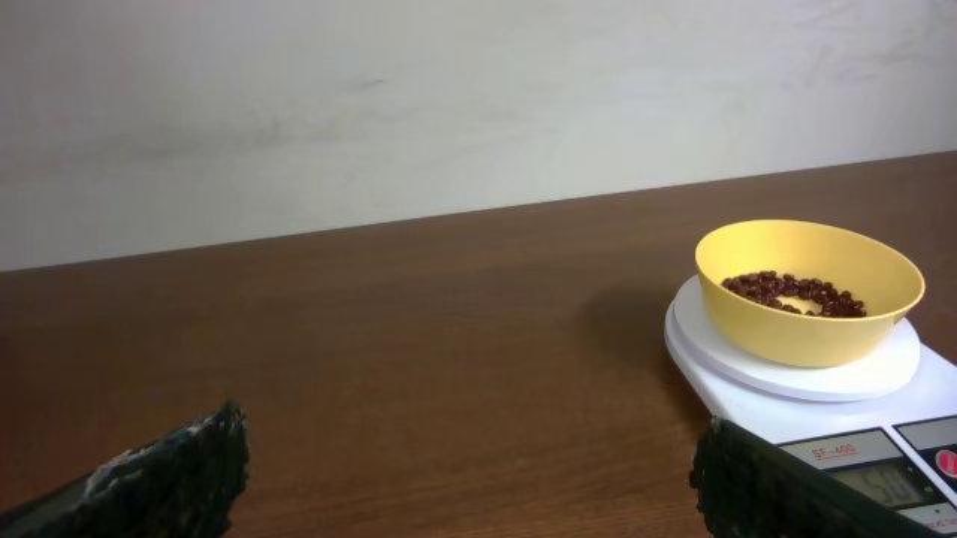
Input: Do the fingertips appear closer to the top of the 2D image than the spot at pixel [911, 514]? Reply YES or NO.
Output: YES
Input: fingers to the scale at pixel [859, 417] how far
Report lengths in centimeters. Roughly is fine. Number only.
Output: 28
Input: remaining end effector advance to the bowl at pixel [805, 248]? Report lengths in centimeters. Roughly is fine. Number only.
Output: 24
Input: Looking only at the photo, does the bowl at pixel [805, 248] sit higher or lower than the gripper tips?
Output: higher
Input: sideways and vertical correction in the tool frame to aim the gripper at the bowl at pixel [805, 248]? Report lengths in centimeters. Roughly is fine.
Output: 23 right, then 7 down
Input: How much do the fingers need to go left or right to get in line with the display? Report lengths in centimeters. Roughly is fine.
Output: 20 right
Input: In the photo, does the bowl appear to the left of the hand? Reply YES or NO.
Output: NO
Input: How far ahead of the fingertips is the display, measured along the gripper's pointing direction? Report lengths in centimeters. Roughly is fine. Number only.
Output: 10
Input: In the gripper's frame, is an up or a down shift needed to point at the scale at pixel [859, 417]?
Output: down
